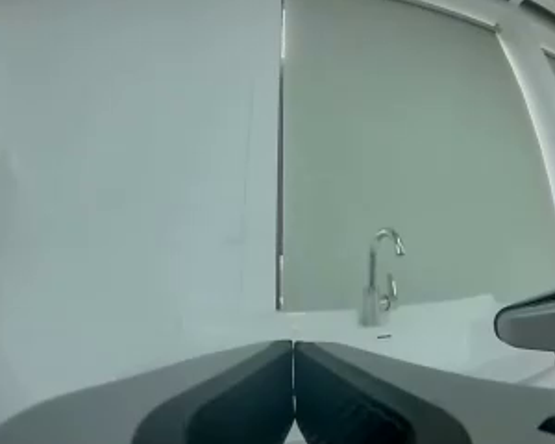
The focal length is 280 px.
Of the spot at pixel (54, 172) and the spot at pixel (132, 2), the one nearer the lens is the spot at pixel (54, 172).
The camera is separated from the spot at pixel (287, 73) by 1117 millimetres.
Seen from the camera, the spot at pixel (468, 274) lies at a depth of 987 millimetres.
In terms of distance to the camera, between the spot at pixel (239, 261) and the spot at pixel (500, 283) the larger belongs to the spot at pixel (500, 283).
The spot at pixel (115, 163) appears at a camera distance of 808 millimetres.
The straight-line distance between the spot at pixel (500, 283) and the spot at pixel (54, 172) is 1765 millimetres.
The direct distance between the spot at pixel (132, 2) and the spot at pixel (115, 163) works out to 802 millimetres.
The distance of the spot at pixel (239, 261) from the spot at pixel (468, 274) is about 917 millimetres.
